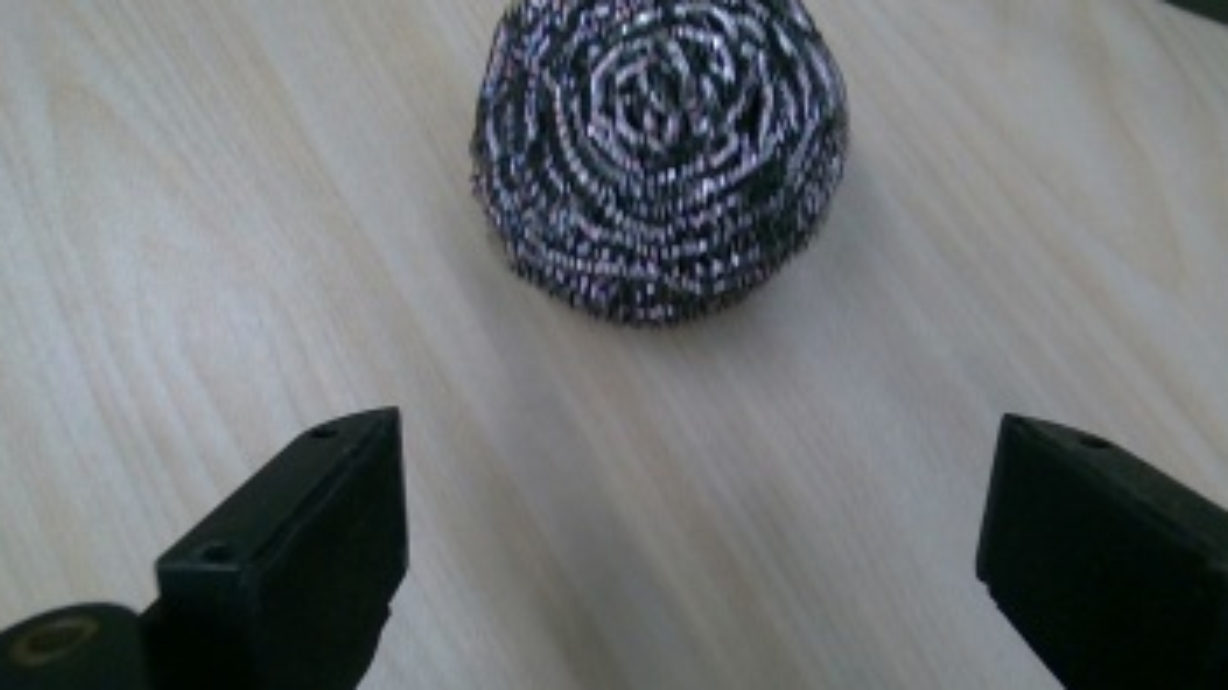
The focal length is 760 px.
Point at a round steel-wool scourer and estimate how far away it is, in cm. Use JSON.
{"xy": [659, 148], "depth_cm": 11.0}
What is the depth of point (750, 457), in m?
0.142
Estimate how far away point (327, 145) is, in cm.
14.7
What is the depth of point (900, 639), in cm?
13.8
